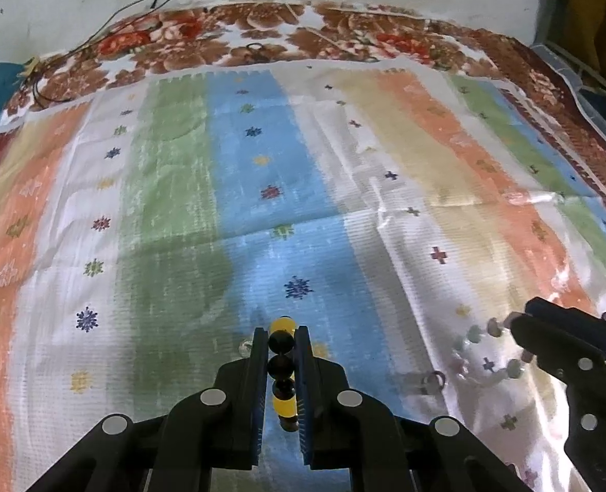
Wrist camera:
Compute the depth of point (404,64) in camera coordinates.
A: 1185 mm
B: 2348 mm
C: 598 mm
D: 4651 mm
Answer:
C: 598 mm
Compute the depth of point (182,447) in camera coordinates.
A: 51 mm
B: 34 mm
C: 23 mm
Answer:
A: 51 mm
Compute the depth of point (169,256) in camera coordinates.
A: 271 mm
B: 529 mm
Answer:
A: 271 mm
Compute the depth of point (31,113) in camera coordinates.
A: 436 mm
B: 275 mm
Answer:
A: 436 mm
Compute the depth of point (388,464) in camera coordinates.
A: 50 mm
B: 102 mm
Answer:
A: 50 mm
Compute the depth of point (31,285) in camera coordinates.
A: 105 mm
B: 334 mm
C: 154 mm
D: 227 mm
Answer:
D: 227 mm
In three-dimensional space, how far apart are point (31,285) and point (31,113)?
A: 827 mm
B: 486 mm
Answer:
B: 486 mm
depth from camera for point (468,423)
A: 691 mm
B: 106 mm
C: 370 mm
D: 198 mm
Answer:
D: 198 mm
